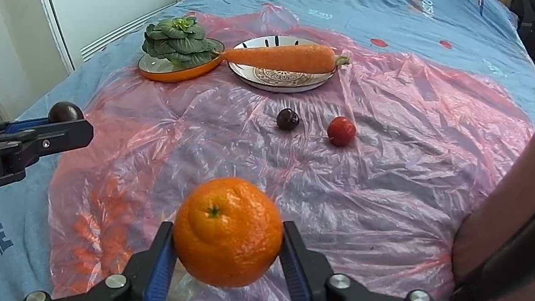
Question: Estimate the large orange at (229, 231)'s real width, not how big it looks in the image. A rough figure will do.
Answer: Approx. 4 cm.

